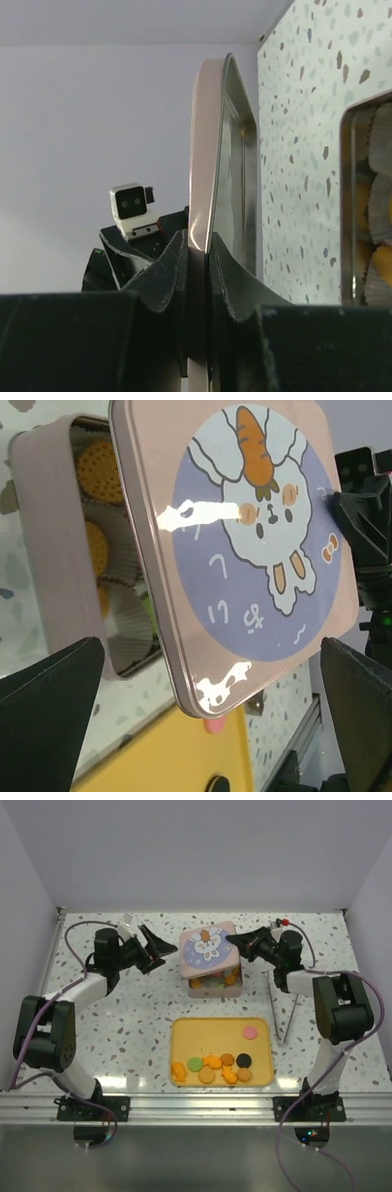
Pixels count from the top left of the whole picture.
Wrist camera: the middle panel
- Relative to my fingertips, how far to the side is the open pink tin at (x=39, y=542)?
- Close to 0.118 metres left.
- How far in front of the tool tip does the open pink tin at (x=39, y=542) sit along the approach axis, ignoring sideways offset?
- Estimated 0.106 metres.
